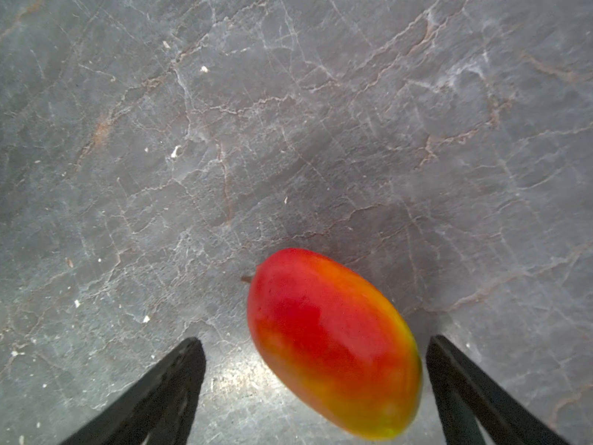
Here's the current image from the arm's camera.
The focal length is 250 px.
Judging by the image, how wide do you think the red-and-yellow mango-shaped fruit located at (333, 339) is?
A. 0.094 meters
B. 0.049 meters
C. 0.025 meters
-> B
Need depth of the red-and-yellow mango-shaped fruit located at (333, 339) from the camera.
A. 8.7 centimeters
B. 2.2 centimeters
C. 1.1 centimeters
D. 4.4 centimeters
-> A
